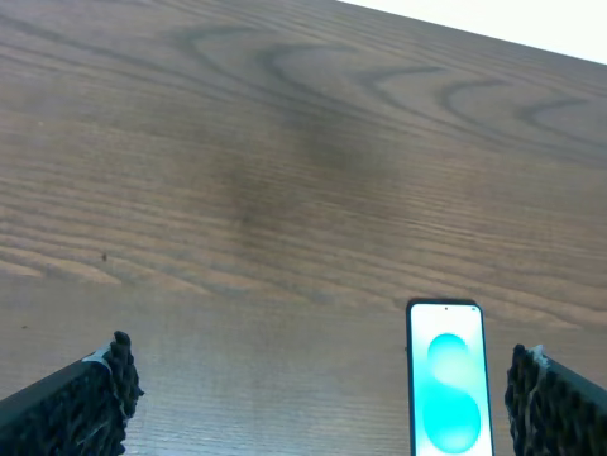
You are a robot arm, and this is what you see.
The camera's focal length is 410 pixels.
> The phone located at x=448, y=385 is on the left or the right of the end effector?
Confirmed: right.
> What depth does the camera see the phone located at x=448, y=385 at? Answer in metres.
0.372 metres or so.
> Wrist camera view: which way, up or down, to aim the gripper at the phone located at x=448, y=385?
I'd say down.
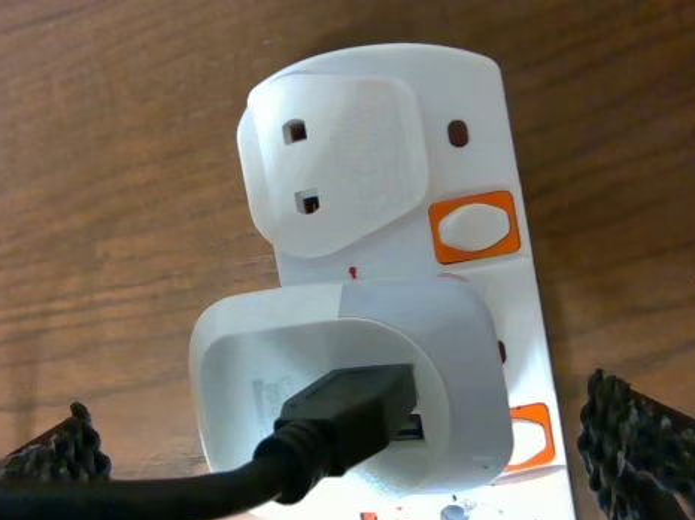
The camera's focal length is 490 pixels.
> The orange switch located at x=473, y=224 is on the left or the right of the end effector?
Confirmed: right.
> What depth does the camera see the orange switch located at x=473, y=224 at? Answer in metres.
0.118 metres or so.
> Wrist camera view: which way, up or down, to aim the gripper at the orange switch located at x=473, y=224?
I'd say up.
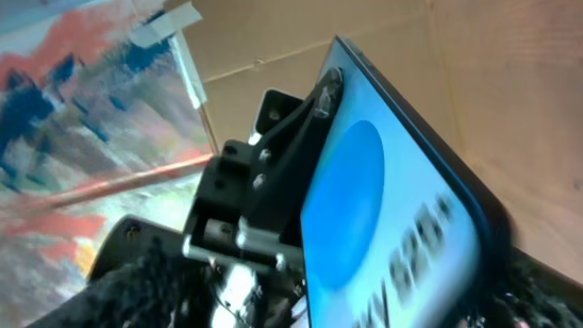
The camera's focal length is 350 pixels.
> The phone located at x=405, y=231 is on the left or the right of the end effector?
Confirmed: right.
> What depth does the camera see the phone located at x=405, y=231 at? Answer in metres.
0.075 metres or so.
> Wrist camera view: which way, up or down, to aim the gripper at the phone located at x=405, y=231?
I'd say up.
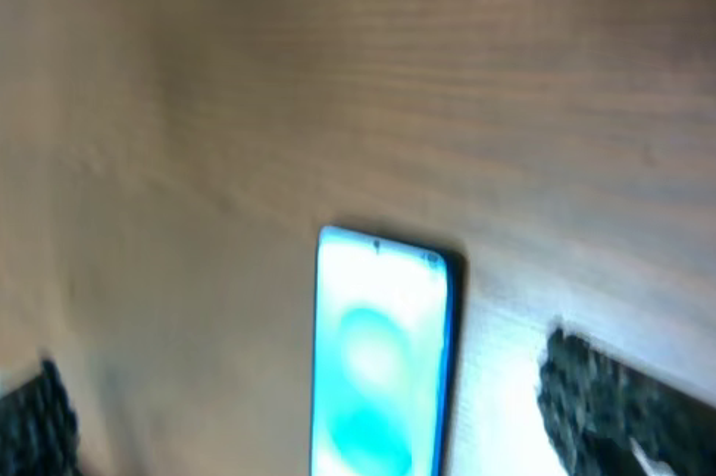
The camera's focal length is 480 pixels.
> The phone located at x=387, y=279 is on the left or the right of the end effector?
Confirmed: right.
> What depth does the camera see the phone located at x=387, y=279 at? Answer in metres.
0.217 metres or so.
